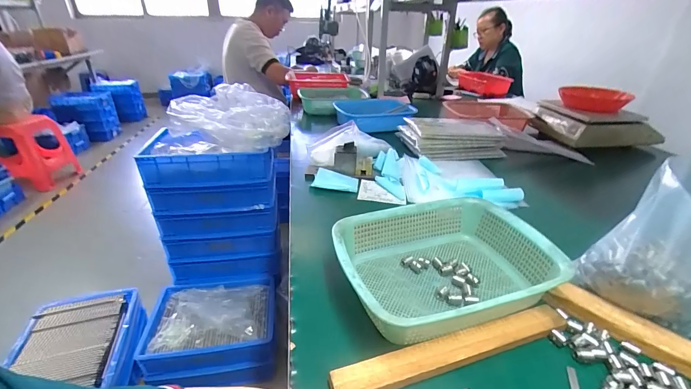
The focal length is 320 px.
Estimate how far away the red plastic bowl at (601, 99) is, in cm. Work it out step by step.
Edge pixels: (558, 91), (635, 98)
Real size: about 26.3 cm
Apparent size = sqrt((635 - 558)^2 + (98 - 91)^2) = 77 px
Depth = focal length * real size / apparent size = 320 * 26.3 / 77 = 109.3 cm
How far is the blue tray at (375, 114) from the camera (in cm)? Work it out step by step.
Edge pixels: (336, 112), (417, 112)
Real size: about 31.2 cm
Apparent size = 417 - 336 = 81 px
Depth = focal length * real size / apparent size = 320 * 31.2 / 81 = 123.3 cm
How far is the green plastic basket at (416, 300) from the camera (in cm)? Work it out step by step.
Edge pixels: (359, 301), (553, 243)
Real size: about 30.0 cm
Apparent size = sqrt((553 - 359)^2 + (301 - 243)^2) = 202 px
Depth = focal length * real size / apparent size = 320 * 30.0 / 202 = 47.5 cm
